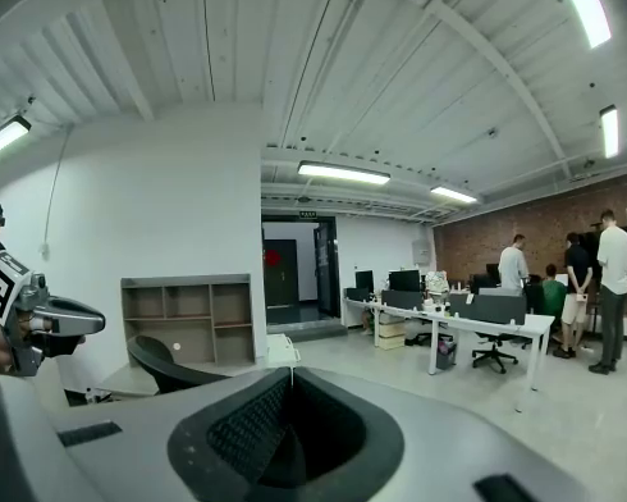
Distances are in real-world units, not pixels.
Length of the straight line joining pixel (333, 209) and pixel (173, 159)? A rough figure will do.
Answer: 3.5m
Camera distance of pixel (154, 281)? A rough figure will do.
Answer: 1.0m
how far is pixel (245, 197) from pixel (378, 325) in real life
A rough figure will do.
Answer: 3.1m
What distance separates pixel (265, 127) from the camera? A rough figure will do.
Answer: 2.0m
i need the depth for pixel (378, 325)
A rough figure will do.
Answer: 3.3m
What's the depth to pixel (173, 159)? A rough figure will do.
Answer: 1.3m
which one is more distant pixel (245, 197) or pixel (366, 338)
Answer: pixel (366, 338)
